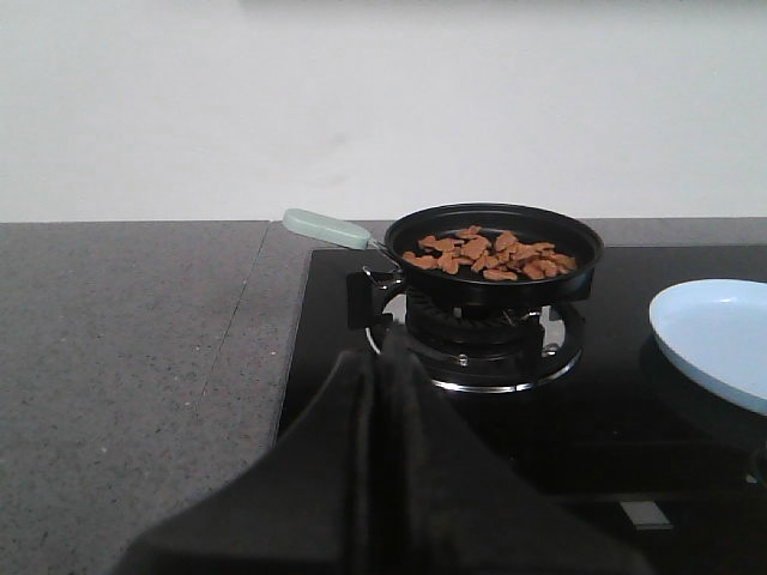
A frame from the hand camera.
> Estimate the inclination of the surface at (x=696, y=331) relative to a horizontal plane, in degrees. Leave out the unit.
2
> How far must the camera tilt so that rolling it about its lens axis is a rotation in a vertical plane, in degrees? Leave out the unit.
28
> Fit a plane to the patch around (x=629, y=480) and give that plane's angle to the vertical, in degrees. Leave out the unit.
89
